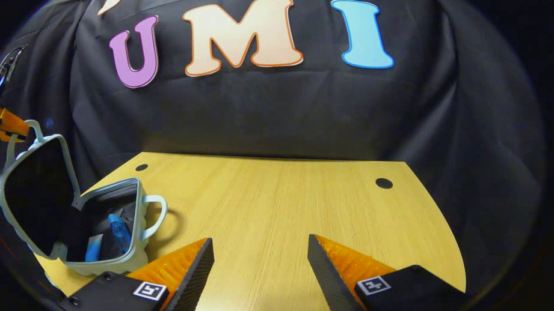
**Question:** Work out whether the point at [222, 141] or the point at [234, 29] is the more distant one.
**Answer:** The point at [222, 141]

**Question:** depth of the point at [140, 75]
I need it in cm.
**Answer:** ~53.5 centimeters

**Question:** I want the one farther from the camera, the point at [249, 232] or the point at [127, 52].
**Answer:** The point at [127, 52]

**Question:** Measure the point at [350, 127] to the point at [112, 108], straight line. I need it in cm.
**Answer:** ~101.5 centimeters

